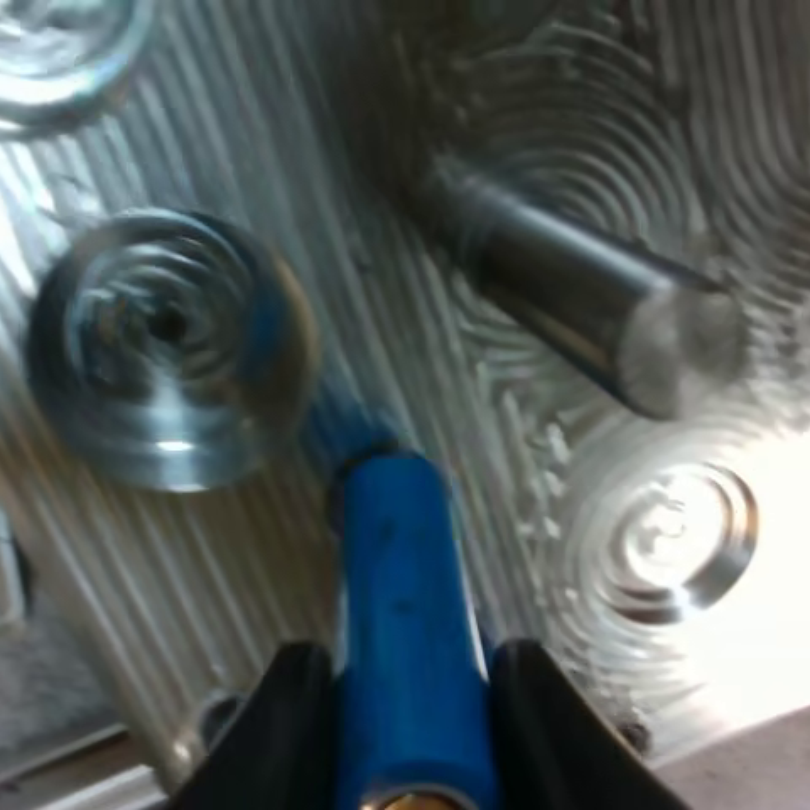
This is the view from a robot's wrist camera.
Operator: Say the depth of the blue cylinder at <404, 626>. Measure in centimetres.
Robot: 10.4 cm.
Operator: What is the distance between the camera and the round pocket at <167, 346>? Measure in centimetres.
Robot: 15.0 cm.
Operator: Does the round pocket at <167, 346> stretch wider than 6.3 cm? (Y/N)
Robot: N.
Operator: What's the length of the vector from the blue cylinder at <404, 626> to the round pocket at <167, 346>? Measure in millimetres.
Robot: 65 mm.
